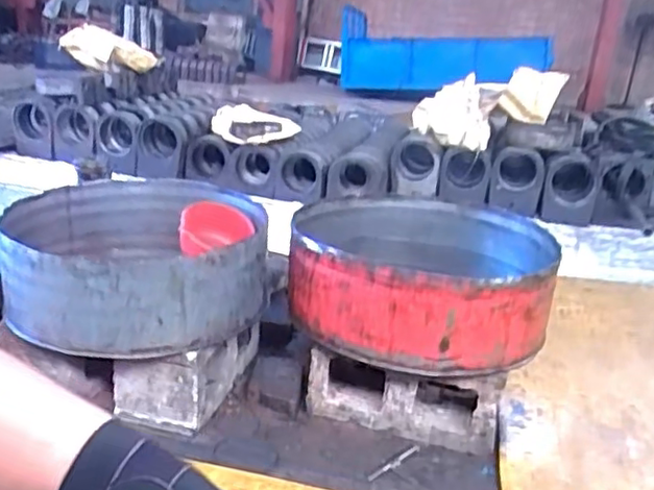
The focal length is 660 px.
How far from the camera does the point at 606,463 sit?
129.2 cm

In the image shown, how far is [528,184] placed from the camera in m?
2.75

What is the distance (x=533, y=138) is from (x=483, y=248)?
1359 millimetres

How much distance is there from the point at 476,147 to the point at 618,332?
44.88 inches

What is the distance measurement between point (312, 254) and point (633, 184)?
184.4 centimetres

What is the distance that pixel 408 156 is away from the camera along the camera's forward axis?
294.7 centimetres

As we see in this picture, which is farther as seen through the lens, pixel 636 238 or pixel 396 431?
pixel 636 238

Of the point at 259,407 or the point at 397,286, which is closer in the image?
the point at 397,286

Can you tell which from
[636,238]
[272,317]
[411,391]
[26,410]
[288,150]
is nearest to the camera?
[26,410]

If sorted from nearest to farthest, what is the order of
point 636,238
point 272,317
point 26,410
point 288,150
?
1. point 26,410
2. point 272,317
3. point 636,238
4. point 288,150

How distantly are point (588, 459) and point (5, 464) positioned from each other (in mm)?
1209

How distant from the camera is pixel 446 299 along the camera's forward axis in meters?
1.17

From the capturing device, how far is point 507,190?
2.77m

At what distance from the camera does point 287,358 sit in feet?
4.91

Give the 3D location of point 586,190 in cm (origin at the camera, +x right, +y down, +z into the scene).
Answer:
(102.9, -21.7, 268.9)

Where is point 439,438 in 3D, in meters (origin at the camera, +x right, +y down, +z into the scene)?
(0.221, 0.380, 1.318)

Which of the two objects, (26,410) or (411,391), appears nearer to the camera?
(26,410)

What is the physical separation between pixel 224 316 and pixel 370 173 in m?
1.60

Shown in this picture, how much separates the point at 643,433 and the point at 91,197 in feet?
4.46

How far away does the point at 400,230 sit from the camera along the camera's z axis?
1639 millimetres

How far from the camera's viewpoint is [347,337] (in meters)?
1.26

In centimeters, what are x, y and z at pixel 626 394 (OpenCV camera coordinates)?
(66.5, 33.3, 151.2)

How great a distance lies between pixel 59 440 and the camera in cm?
34.4
